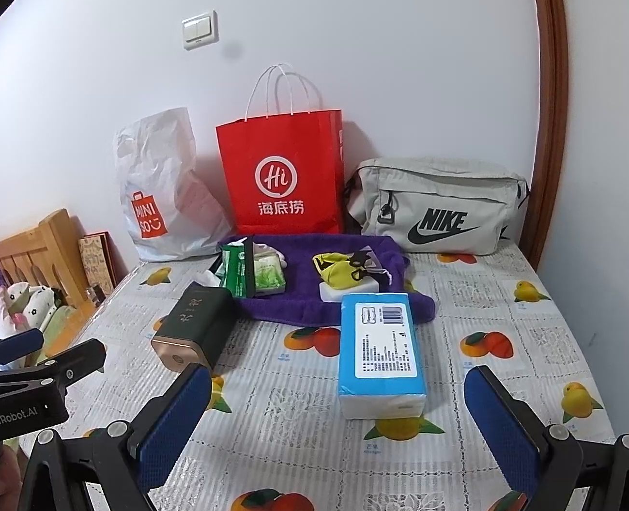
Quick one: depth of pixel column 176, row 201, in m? around 0.537m
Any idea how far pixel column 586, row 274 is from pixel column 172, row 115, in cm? around 89.1cm
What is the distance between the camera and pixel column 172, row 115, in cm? around 48.0cm
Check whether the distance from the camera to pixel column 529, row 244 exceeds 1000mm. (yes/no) no
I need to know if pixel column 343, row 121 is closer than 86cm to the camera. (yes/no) yes
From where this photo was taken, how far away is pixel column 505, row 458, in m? around 0.061m
